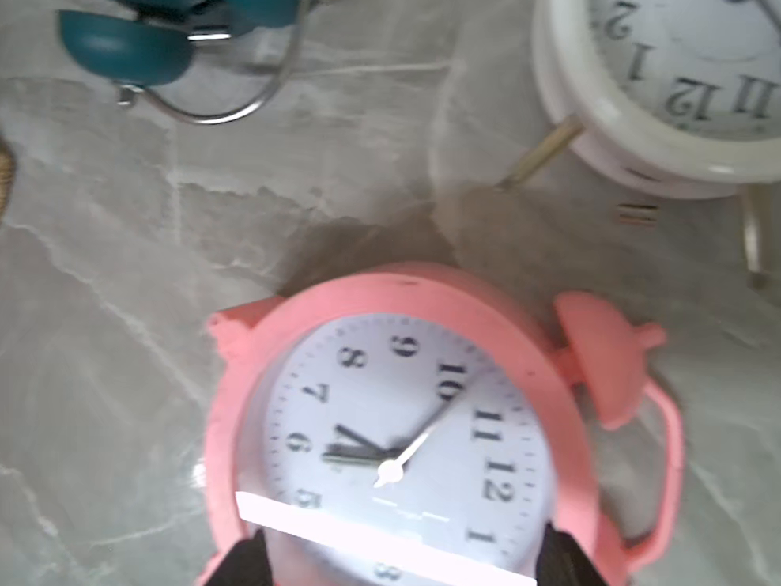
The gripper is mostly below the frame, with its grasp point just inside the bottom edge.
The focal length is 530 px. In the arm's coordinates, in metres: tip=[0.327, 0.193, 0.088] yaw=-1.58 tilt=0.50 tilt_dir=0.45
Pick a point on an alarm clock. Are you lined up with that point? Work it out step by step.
Alarm clock: at (394, 444)
Going straight down, the gripper lands at: (433, 468)
Error right in the picture ≈ -0.011 m
Error up in the picture ≈ 0.005 m
Picture right, in the arm's axes = (cos(yaw), sin(yaw)) = (cos(-1.58), sin(-1.58)) = (-0.009, -1.000)
Picture up, in the arm's axes = (-sin(yaw), cos(yaw)) = (1.000, -0.009)
Move = error right * picture right + error up * picture up = -0.011 * (-0.009, -1.000) + 0.005 * (1.000, -0.009) = (0.005, 0.011) m
Goal = tip + move = (0.327, 0.193) + (0.005, 0.011) = (0.332, 0.204) m
Distance to move = sqrt(0.005^2 + 0.011^2) = 0.012 m
Lined up (within 0.02 m)? 0.012 < 0.02, so yes
